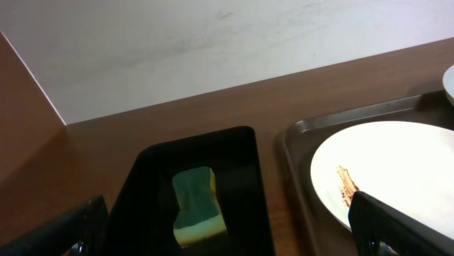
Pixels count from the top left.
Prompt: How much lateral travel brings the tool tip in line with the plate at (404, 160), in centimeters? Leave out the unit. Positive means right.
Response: 21.4

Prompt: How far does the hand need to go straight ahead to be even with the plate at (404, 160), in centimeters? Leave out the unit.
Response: 17.7

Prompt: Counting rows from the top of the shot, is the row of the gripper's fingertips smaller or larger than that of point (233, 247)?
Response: smaller

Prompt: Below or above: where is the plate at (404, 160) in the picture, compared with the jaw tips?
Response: above

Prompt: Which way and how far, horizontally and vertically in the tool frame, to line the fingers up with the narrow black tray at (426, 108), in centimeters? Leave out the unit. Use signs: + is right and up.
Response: 29.7, -7.6

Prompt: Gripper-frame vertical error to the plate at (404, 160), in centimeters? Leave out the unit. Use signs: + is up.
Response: -10.4

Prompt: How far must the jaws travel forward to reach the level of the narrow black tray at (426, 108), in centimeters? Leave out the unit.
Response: 27.1

